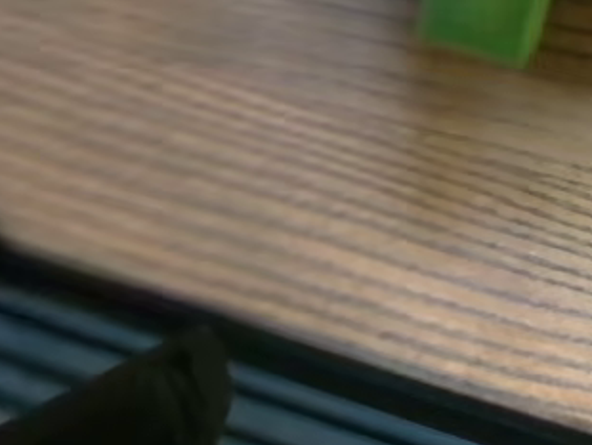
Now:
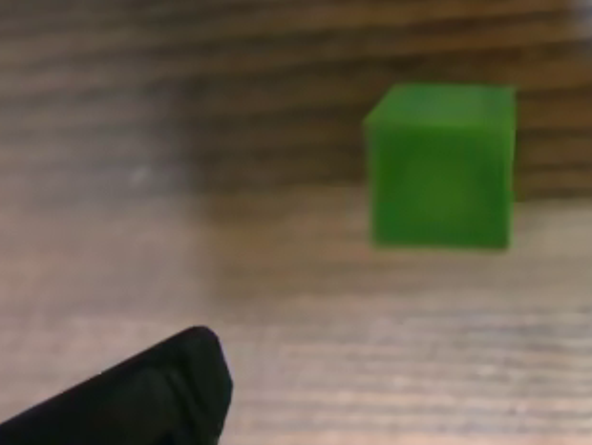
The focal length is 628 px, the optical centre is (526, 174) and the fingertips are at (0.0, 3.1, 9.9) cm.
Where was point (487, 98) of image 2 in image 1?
out of view
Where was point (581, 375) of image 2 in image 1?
[559, 228]
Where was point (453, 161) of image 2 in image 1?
out of view
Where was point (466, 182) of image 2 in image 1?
out of view
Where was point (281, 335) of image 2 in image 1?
[326, 122]
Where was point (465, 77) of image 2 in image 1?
out of view
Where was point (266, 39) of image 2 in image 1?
out of view
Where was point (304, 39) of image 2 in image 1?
out of view
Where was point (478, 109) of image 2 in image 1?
out of view
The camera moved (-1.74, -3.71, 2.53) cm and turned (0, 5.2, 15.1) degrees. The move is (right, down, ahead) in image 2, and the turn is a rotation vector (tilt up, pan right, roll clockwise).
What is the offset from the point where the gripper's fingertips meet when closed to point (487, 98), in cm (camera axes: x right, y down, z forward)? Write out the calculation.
Match in image 1: out of view, so can't triangulate
Depth ~ 12.6 cm
Right of the camera = (x - centre x) * depth / focal length = (487 - 526) * 12.6 / 628 = -0.8 cm
Down from the camera = (y - centre y) * depth / focal length = (98 - 174) * 12.6 / 628 = -1.5 cm
From the fingertips = (right, down, depth) - fingertips = (-0.8, -1.5, 12.6) - (0.0, 3.1, 9.9) = (-0.8, -4.6, 2.7) cm
Between the fingers? no
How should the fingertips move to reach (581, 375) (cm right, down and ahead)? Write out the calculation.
Match in image 1: (559, 228)
Lens distortion: small
Without the rotation = (559, 228) rotated by (0, -5.2, -15.1) degrees = (516, 225)
Shift in y = 225 - 375 = -150 px
Pixels from centre = 225 - 174 = 51 px
Depth = (focal length * move down - pixels from centre * move ahead) / shift = (628 * (-3.71) - 51 * 2.53) / (-150) = (-2329.88 - 129.03) / (-150) = -2458.91 / (-150) = 16.4 cm
Right of the camera = (x - centre x) * depth / focal length = (581 - 526) * 16.4 / 628 = 1.4 cm
Down from the camera = (y - centre y) * depth / focal length = (375 - 174) * 16.4 / 628 = 5.2 cm
From the fingertips = (right, down, depth) - fingertips = (1.4, 5.2, 16.4) - (0.0, 3.1, 9.9) = (1.4, 2.1, 6.5) cm
Between the fingers? no
